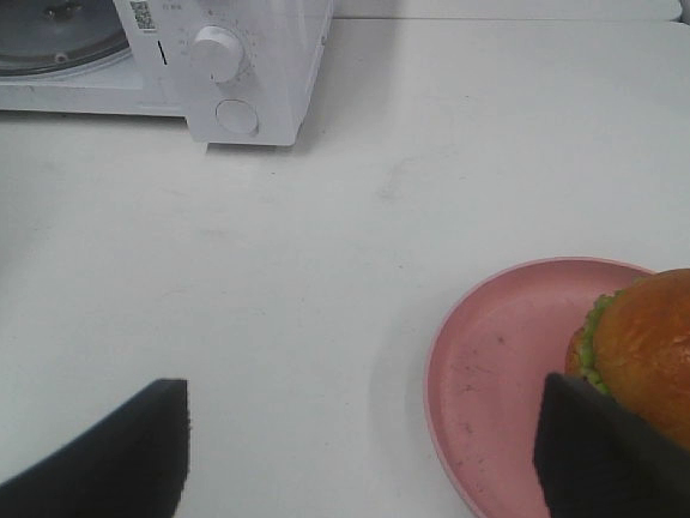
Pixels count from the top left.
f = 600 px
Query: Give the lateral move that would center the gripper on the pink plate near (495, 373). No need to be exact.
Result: right 9 cm
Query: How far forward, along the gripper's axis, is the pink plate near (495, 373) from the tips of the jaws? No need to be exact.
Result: approx. 23 cm
